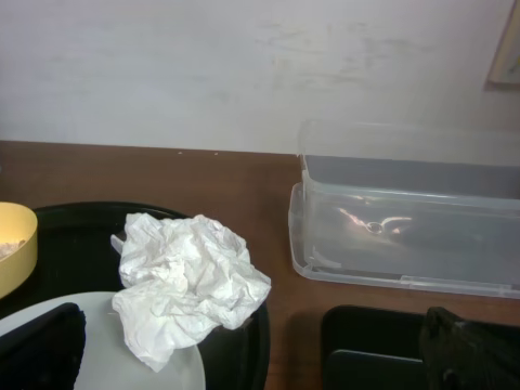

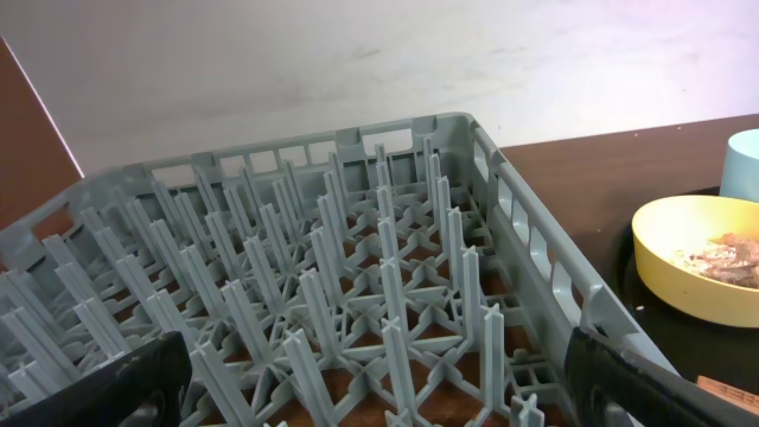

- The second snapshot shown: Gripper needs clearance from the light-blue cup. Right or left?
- left
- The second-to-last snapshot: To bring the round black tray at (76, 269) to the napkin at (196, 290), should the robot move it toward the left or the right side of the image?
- right
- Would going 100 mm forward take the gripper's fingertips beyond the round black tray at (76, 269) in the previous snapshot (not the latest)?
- no
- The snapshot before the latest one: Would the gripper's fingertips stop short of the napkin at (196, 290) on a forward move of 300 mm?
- no
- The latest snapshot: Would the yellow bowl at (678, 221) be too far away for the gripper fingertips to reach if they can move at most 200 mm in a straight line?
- yes
